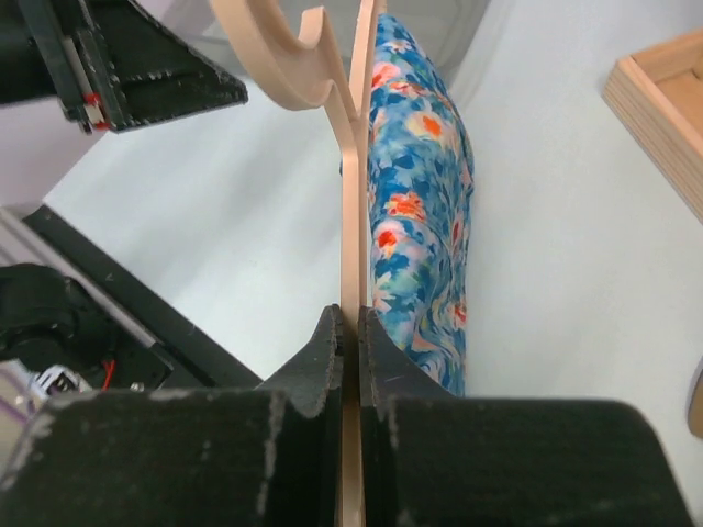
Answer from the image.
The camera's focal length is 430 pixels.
Query: The skirt at pixel column 422, row 198 is how far from the camera?
Result: Around 26.9cm
Query: The point at column 632, row 167 or the point at column 62, row 85: which one is farther away from the camera?
Result: The point at column 632, row 167
Query: What is the Euclidean distance between the point at column 416, row 288 and the point at column 314, row 175?
Result: Around 33.6cm
Query: Which is nearer to us in this shot, the point at column 264, row 21 or the point at column 34, row 158?
Result: The point at column 264, row 21
